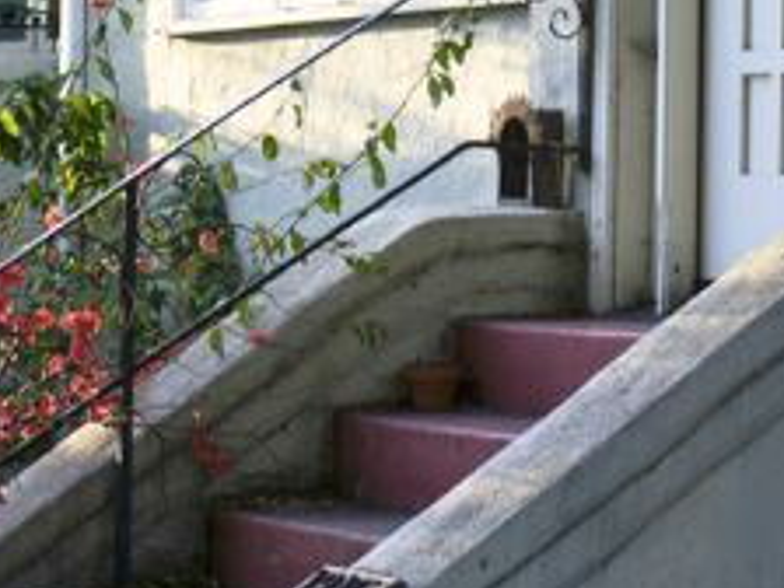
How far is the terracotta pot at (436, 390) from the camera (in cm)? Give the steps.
Endpoints: (404, 386), (460, 386)
Actual size ~ 15.3 cm
Size in the image = 460 - 404 = 56 px
Focal length ~ 3260 px
Distance = focal length * actual size / size in the image = 3260 * 15.3 / 56 = 890.7 cm
